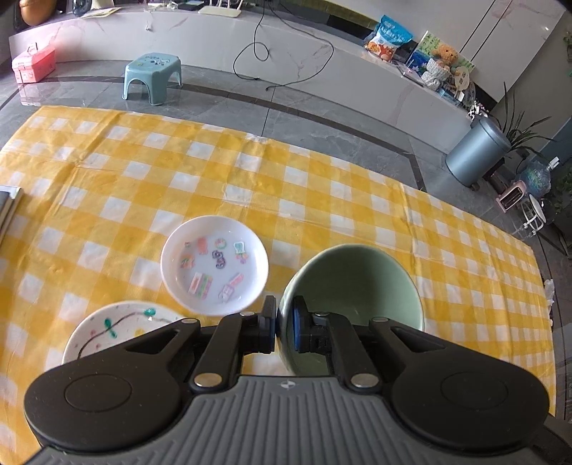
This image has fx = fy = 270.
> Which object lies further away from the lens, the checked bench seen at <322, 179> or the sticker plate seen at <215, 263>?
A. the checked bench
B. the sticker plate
A
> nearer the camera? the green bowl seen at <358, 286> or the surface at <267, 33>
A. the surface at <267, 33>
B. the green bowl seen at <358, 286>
B
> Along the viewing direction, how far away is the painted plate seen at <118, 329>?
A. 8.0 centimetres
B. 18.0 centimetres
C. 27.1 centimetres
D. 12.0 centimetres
B
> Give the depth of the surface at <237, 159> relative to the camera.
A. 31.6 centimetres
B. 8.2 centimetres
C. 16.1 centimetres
A
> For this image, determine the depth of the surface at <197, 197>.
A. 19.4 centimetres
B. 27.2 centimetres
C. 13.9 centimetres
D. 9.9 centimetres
B
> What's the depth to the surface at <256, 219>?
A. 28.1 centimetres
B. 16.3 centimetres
A
